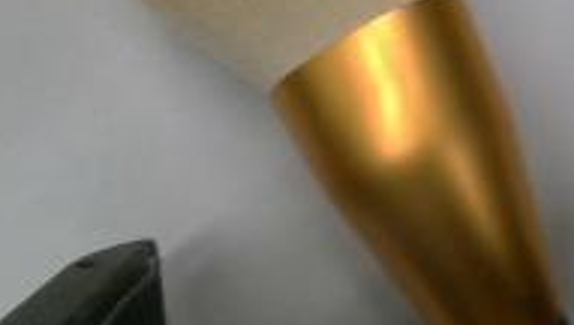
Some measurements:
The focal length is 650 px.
> Which one is farther, camera-wise: point column 130, row 179 or the large makeup brush at column 410, row 151?
When point column 130, row 179 and the large makeup brush at column 410, row 151 are compared by camera distance, the farther is point column 130, row 179.
> Which one is farther, camera-wise: point column 178, row 88 or point column 115, row 275?
When point column 178, row 88 and point column 115, row 275 are compared by camera distance, the farther is point column 178, row 88.
> Quick one: depth of point column 196, row 227?
The camera's distance to point column 196, row 227 comes out to 0.107 metres.
> How much distance separates the camera from point column 55, row 55?
The depth of point column 55, row 55 is 0.111 metres.
> Check whether the distance from the camera to point column 58, row 19 is below 0.082 metres. (yes/no)
No
> How far is point column 115, row 275 located from the large makeup brush at column 410, row 151?
As the crow flies, point column 115, row 275 to the large makeup brush at column 410, row 151 is 0.039 metres.
